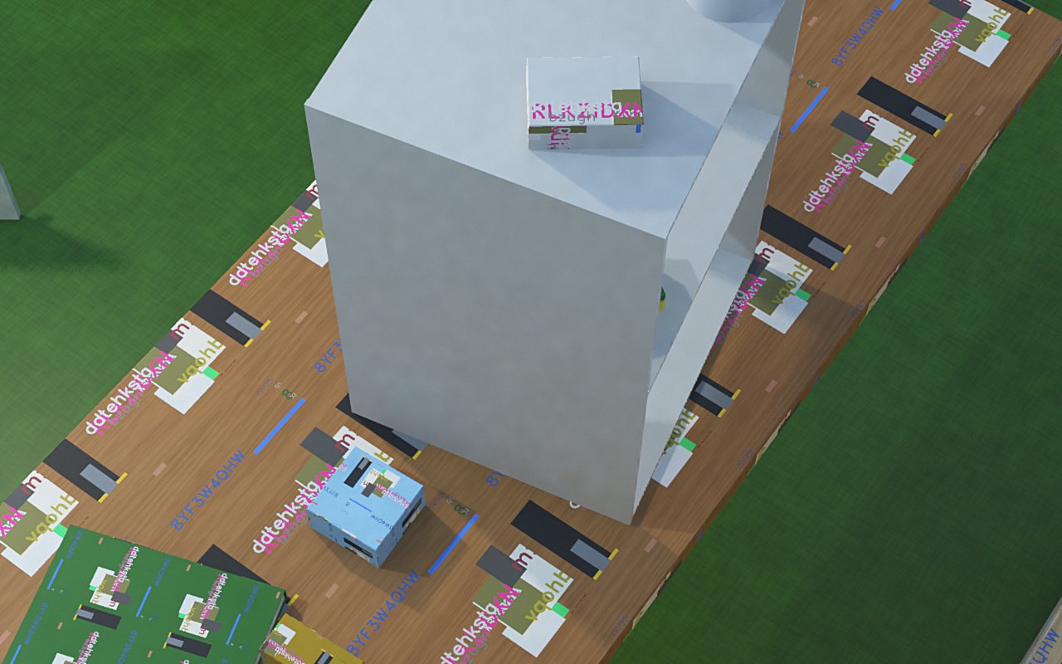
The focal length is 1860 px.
Query: I'm about to grab the box seen at (366, 506). How wide is it?
Result: Approximately 9 cm.
Query: Compute the depth of the box seen at (366, 506) in camera coordinates.
Result: Approximately 185 cm.
